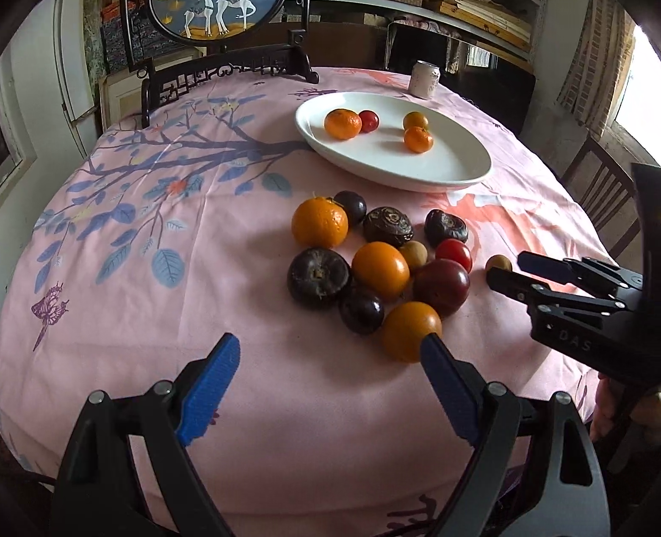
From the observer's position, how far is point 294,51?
0.444 m

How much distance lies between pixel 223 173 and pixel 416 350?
0.246 meters

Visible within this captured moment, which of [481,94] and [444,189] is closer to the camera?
[444,189]

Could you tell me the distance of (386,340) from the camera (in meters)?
0.140

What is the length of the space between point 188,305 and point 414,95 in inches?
23.96

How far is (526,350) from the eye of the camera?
154 mm

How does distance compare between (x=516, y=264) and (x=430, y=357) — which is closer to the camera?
(x=430, y=357)

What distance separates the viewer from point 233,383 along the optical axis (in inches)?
5.26

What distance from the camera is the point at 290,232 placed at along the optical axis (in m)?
0.206

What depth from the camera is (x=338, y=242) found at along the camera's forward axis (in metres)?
0.183

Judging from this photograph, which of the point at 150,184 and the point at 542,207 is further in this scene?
the point at 542,207

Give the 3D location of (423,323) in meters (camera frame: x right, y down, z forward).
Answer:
(0.052, 0.031, 0.136)

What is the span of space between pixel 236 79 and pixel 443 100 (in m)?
0.502

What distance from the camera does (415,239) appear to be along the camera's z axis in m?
0.213

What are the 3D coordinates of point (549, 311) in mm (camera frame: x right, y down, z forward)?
(115, 23, 99)

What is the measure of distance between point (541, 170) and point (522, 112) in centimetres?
129.2

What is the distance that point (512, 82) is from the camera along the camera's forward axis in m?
1.008
